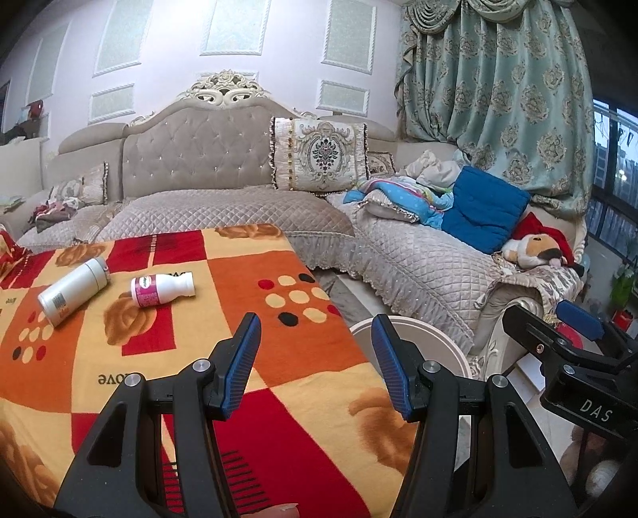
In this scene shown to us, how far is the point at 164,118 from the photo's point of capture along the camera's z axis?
125.8cm

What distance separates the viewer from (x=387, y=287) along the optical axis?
42.24 inches

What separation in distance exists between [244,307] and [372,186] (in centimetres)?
107.7

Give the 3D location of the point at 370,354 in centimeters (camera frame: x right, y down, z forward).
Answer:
(12.1, 20.7, 50.4)

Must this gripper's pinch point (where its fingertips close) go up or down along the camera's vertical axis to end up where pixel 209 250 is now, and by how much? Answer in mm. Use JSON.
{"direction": "up", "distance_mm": 58}

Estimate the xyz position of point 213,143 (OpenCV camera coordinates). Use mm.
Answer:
(-670, -765, 1375)

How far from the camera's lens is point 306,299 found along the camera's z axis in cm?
39.9

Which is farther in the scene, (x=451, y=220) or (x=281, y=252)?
(x=451, y=220)

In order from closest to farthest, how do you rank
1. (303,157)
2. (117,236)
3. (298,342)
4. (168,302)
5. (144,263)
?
(298,342), (168,302), (144,263), (117,236), (303,157)

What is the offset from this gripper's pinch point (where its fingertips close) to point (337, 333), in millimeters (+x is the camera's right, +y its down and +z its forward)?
(31, 69, 207)

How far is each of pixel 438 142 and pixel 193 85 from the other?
189.0cm

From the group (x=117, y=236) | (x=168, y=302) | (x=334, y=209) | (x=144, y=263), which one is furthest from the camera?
(x=334, y=209)

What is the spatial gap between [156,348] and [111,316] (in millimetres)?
128

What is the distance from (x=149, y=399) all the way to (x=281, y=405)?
0.652 ft

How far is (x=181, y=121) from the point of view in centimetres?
127.8

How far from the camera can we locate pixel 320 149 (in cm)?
149.8

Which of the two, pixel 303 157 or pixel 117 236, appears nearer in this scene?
pixel 117 236

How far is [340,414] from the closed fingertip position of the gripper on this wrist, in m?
0.161

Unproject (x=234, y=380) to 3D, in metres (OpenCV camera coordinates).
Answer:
(-0.029, 0.043, 0.077)

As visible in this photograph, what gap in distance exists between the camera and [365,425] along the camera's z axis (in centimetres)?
21.2

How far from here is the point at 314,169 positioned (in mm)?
1531

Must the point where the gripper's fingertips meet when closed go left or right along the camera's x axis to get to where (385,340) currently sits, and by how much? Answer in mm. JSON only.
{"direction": "right", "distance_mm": 30}

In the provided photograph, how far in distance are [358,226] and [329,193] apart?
462mm

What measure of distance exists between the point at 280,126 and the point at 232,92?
1.735ft

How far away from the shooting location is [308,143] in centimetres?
146.0

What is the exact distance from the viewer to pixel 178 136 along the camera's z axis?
4.222ft

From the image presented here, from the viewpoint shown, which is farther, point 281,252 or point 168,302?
point 281,252
